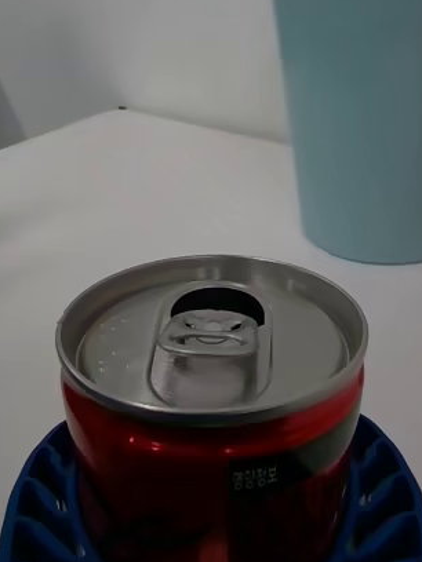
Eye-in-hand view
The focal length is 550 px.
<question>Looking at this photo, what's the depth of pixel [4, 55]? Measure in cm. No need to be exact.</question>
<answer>Approx. 132 cm.</answer>
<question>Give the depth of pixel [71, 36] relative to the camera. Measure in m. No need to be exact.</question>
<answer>Approx. 0.99 m.</answer>
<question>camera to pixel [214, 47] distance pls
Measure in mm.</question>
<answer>Approx. 687 mm.</answer>
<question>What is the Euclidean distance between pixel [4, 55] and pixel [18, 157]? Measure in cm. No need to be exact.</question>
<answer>Approx. 69 cm.</answer>
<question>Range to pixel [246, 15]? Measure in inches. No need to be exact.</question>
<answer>Approx. 24 in.</answer>
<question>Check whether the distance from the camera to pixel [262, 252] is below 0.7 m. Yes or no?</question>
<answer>Yes.</answer>
